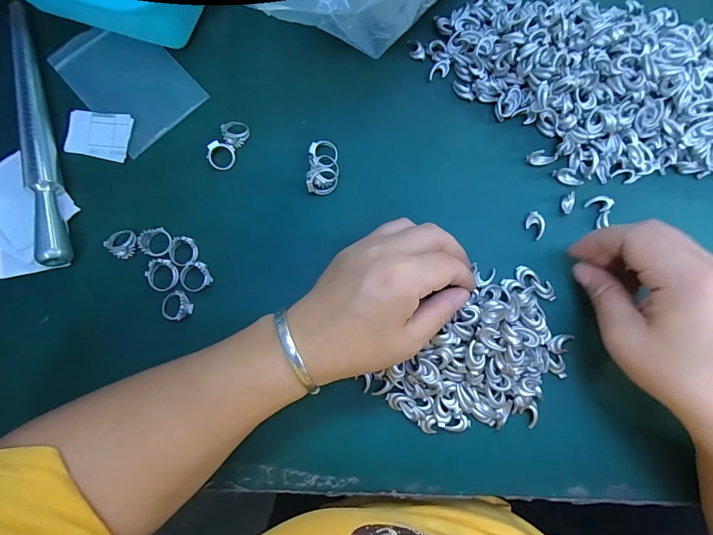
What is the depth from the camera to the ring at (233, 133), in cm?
29.1
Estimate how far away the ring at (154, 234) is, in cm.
27.7
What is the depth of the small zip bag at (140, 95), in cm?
30.1
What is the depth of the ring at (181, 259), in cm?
27.5
